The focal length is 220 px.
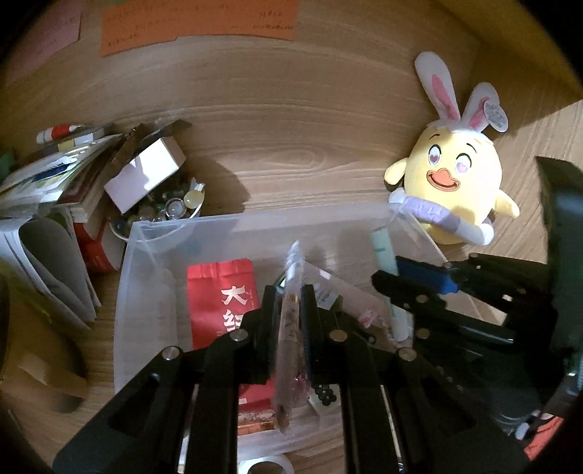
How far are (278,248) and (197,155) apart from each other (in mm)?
147

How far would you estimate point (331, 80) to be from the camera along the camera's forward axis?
21.3cm

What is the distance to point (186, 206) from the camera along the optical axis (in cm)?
19.8

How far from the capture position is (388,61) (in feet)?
0.661

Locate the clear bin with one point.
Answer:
(153, 233)

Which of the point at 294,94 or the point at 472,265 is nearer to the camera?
the point at 472,265

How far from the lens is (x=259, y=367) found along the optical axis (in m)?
0.068

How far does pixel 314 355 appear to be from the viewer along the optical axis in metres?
0.070

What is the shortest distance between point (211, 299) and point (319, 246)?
121 mm

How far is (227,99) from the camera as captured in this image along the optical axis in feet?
0.656

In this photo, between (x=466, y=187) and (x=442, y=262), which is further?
(x=466, y=187)

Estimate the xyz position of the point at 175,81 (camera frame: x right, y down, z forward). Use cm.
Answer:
(-11.7, -15.7, 16.4)

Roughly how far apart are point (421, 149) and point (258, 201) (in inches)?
9.76

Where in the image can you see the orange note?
[196,22]

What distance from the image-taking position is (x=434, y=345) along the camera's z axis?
84mm

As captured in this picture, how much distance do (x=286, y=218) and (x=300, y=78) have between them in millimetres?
163

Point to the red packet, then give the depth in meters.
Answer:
(222, 298), 0.158 meters

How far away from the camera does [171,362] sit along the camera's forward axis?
2.37 inches

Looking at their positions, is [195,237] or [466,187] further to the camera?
[466,187]

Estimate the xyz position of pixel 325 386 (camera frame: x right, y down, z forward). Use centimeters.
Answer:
(2.5, 11.1, 13.6)
